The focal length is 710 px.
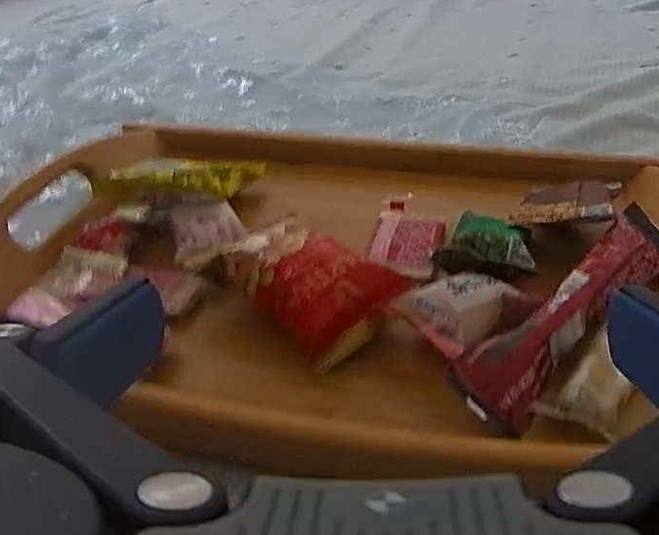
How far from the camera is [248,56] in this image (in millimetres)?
695

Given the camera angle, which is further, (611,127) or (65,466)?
(611,127)

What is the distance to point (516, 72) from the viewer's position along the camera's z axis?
0.610 m

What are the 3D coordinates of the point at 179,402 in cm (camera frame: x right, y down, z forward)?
(-5.2, 4.9, 24.7)

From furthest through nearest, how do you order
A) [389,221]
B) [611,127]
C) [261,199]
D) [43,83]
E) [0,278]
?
[43,83], [611,127], [261,199], [389,221], [0,278]

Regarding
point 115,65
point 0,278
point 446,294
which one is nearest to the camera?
point 446,294

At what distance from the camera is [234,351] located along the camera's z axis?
0.983 feet

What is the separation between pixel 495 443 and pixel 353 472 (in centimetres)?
4.7

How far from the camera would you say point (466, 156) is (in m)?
0.421

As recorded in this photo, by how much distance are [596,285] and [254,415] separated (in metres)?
0.146

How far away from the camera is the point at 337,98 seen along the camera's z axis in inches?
22.14

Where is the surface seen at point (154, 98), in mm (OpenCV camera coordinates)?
(-149, -138, 585)

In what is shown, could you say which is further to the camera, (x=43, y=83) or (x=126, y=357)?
(x=43, y=83)

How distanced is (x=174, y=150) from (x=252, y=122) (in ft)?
0.268

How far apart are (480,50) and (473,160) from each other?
1.001ft

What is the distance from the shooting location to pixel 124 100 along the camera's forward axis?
22.16 inches

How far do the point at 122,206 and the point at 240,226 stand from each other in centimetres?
9.4

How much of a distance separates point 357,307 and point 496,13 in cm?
65.9

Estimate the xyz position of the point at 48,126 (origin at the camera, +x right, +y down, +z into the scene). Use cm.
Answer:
(-22.0, -10.1, 52.4)

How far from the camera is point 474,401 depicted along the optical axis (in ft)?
0.830

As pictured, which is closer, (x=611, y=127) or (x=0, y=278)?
(x=0, y=278)

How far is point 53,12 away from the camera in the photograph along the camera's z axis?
97.7cm

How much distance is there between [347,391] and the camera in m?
0.277
